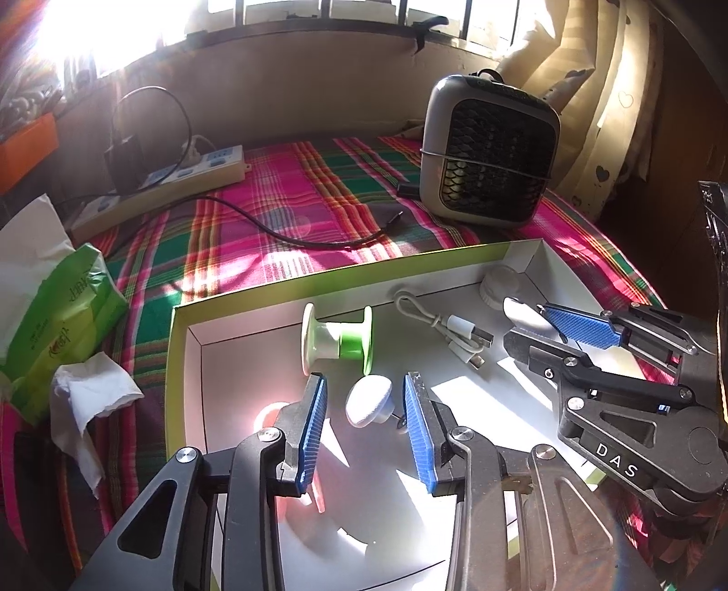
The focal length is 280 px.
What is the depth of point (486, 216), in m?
0.217
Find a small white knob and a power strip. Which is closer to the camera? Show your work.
Small white knob: pixel (368, 402), depth ≈ 10.8 cm
Power strip: pixel (181, 175), depth ≈ 24.6 cm
Depths: 10.8 < 24.6
Answer: small white knob
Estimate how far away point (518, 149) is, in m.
0.171
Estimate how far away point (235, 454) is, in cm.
6.8
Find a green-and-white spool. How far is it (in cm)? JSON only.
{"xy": [339, 341], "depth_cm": 12.3}
